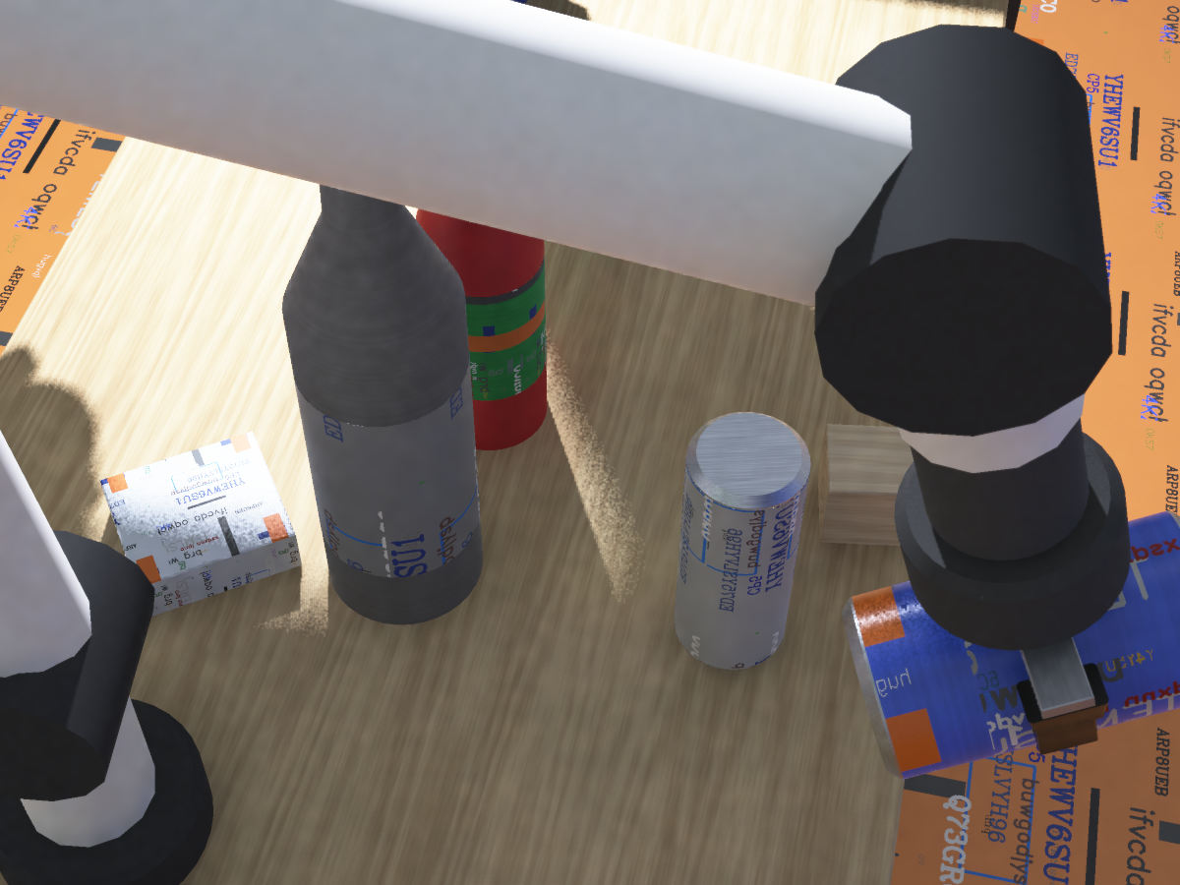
So which is further, the cube at (860, 484) or the bottle at (386, 409)?
a: the bottle b: the cube
-> b: the cube
does the can at (739, 538) exceed 0.3 meters in distance from the camera
a: No b: Yes
-> b: Yes
What's the z-distance of the box at (203, 521) from the camera?
a: 2.77 meters b: 1.58 meters c: 0.51 meters d: 0.90 meters
-> d: 0.90 meters
Check whether the distance from the camera to the spot at (997, 481) exceeds 0.9 meters.
a: No b: Yes
-> a: No
For the spot at (122, 840) and the spot at (1155, 655), whose distance to the camera is larger?
a: the spot at (122, 840) b: the spot at (1155, 655)
-> a: the spot at (122, 840)
